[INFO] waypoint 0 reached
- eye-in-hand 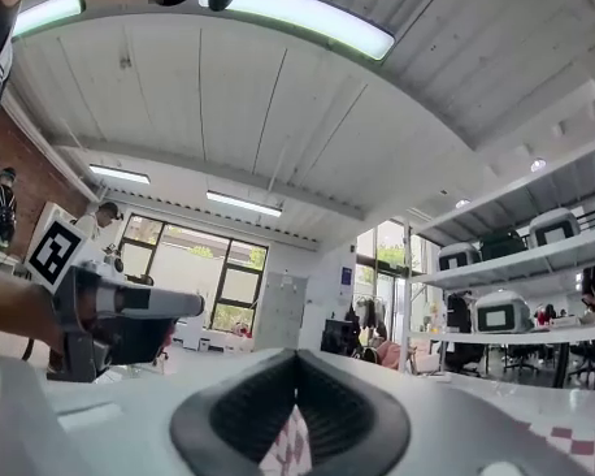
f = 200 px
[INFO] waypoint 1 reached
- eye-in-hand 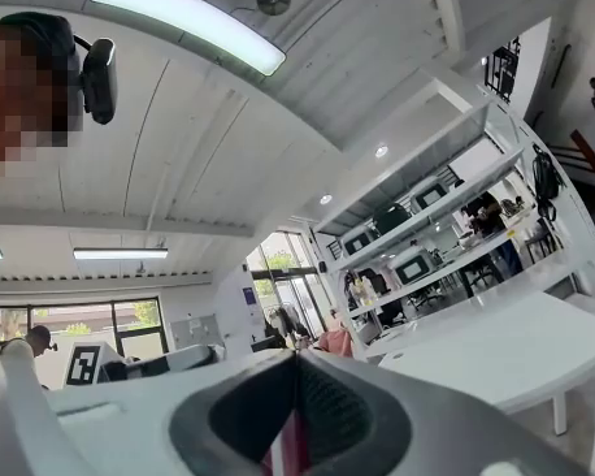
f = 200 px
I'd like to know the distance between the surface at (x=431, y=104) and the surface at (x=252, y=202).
~5.45 m.
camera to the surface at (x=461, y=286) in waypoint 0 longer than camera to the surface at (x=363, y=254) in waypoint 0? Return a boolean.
False
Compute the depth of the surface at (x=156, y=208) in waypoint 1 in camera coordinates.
~2.15 m.
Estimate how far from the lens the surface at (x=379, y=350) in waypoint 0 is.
~2.10 m.
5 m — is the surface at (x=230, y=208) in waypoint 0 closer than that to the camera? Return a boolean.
True
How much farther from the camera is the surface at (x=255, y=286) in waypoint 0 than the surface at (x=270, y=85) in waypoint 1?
3.03 m.
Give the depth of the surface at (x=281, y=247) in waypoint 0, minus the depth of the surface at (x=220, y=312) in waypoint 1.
0.68 m.
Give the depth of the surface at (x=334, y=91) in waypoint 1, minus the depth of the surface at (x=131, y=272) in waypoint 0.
-2.04 m.
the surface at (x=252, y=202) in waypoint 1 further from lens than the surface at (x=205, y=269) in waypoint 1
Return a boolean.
False
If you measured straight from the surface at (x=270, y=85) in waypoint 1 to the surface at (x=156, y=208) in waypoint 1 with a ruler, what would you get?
~1.92 m.
